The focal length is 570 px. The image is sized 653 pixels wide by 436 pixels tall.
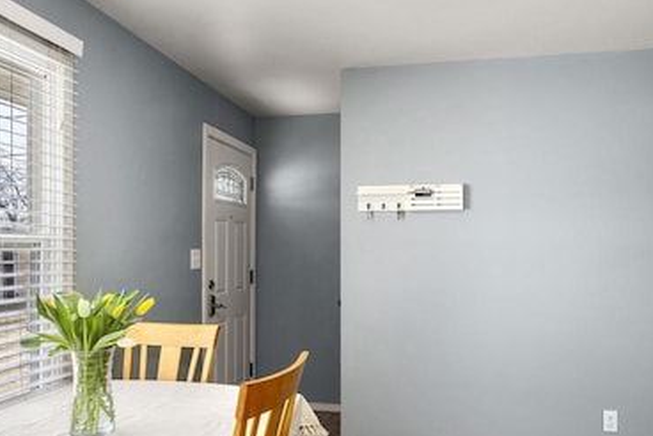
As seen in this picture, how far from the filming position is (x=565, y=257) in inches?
128

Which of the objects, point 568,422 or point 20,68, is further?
point 568,422

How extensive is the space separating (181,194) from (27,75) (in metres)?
1.33

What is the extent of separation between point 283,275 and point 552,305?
2.28 m

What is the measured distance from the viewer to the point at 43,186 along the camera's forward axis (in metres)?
2.36

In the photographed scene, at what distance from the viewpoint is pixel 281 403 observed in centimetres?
143

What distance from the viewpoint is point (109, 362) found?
1631mm

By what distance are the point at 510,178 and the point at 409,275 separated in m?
0.82

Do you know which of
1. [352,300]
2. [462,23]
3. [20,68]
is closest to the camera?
[20,68]

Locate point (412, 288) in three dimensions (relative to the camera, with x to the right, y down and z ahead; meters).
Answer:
(0.52, 0.43, 3.44)

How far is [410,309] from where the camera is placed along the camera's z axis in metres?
3.43

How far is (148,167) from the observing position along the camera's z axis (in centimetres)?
316

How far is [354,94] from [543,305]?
5.60ft

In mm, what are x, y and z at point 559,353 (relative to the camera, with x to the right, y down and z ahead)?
(1337, 780, 3211)

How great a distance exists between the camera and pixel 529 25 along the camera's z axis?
295cm

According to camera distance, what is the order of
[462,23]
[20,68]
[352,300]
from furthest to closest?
[352,300] → [462,23] → [20,68]

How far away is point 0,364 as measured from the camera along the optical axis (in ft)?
6.87

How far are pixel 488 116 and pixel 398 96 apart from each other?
0.55 metres

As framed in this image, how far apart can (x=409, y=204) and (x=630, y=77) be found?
1412 millimetres

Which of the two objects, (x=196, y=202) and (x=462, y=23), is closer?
(x=462, y=23)

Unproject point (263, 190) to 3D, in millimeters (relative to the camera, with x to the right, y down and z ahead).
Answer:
(-528, -221, 4864)

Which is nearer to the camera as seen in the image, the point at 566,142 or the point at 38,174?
the point at 38,174

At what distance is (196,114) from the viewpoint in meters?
3.80
